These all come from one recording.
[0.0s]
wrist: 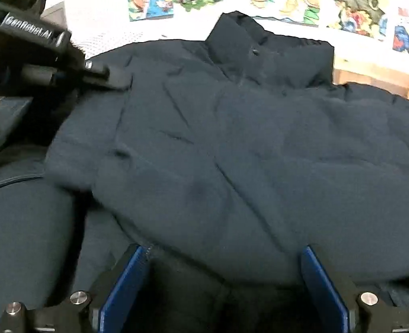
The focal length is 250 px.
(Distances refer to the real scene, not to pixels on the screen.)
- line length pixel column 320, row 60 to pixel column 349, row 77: 54 cm
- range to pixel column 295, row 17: 77 cm
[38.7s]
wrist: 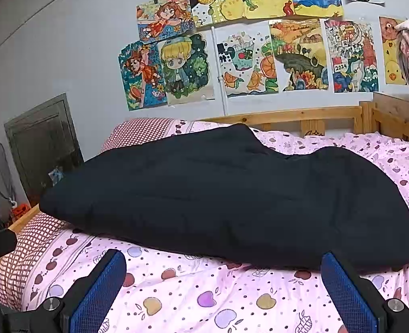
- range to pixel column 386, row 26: 86 cm
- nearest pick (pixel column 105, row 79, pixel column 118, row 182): Pixel column 118, row 182
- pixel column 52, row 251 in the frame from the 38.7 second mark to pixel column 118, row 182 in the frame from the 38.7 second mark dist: 15 cm
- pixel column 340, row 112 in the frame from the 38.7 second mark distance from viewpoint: 106 cm
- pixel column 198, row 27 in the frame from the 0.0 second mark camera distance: 95 cm
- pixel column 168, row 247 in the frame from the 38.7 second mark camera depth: 28 cm
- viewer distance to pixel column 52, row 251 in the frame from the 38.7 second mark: 30 cm
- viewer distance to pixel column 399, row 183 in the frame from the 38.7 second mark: 36 cm
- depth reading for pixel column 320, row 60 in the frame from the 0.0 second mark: 36 cm
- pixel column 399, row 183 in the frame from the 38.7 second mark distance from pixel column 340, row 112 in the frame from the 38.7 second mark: 81 cm
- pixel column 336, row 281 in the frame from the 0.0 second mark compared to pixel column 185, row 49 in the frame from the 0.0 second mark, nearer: Pixel column 336, row 281 in the frame from the 0.0 second mark
